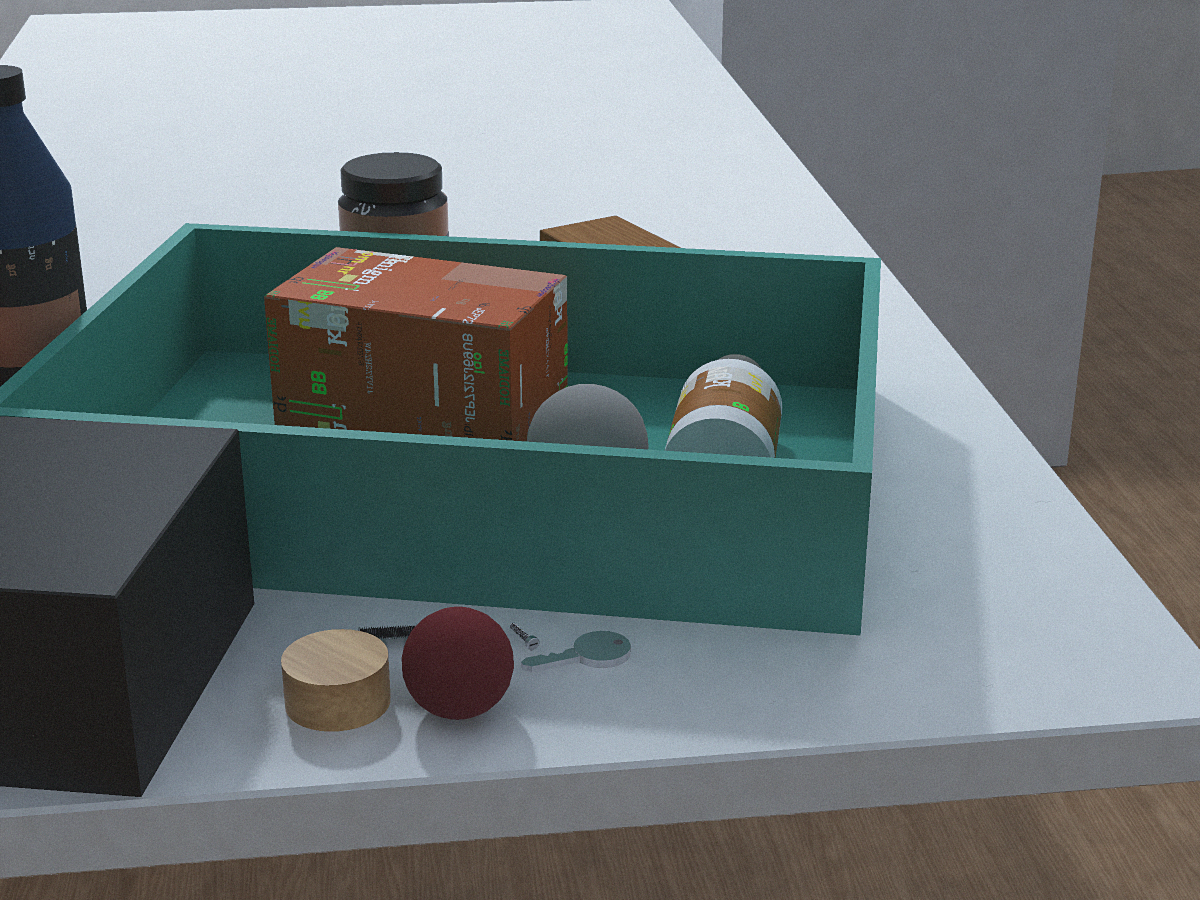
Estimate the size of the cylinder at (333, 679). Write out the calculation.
Actual size ≈ 4.0 cm
Edge pixels: (283, 684), (389, 675)
Size in the image = sqrt((389 - 283)^2 + (684 - 675)^2) = 106 px
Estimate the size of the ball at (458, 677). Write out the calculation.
Actual size ≈ 4.2 cm
Edge pixels: (458, 607), (458, 719)
Size in the image = 719 - 607 = 112 px
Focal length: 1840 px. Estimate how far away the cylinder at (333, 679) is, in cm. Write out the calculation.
Depth = focal length * actual size / size in the image = 1840 * 4.0 / 106 = 69.4 cm
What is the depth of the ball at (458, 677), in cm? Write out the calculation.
Depth = focal length * actual size / size in the image = 1840 * 4.2 / 112 = 69.0 cm
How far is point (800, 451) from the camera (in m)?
0.918
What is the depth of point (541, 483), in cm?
75.5
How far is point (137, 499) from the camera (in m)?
0.691
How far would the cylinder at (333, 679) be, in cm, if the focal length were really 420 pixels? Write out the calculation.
Depth = focal length * actual size / size in the image = 420 * 4.0 / 106 = 15.8 cm
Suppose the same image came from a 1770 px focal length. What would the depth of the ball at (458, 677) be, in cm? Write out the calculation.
Depth = focal length * actual size / size in the image = 1770 * 4.2 / 112 = 66.4 cm
